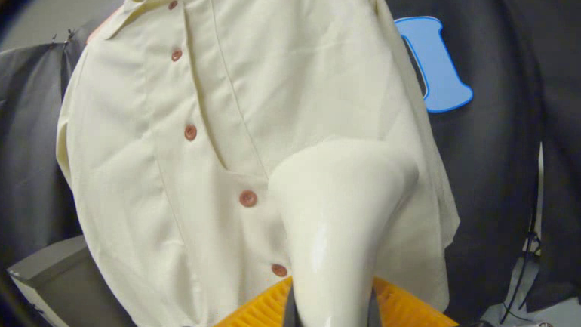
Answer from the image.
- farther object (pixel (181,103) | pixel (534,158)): pixel (534,158)
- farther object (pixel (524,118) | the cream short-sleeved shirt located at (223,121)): pixel (524,118)
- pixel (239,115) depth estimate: 7.7 inches
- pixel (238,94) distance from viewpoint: 7.7 inches
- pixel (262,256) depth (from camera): 7.4 inches
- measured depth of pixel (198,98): 7.9 inches
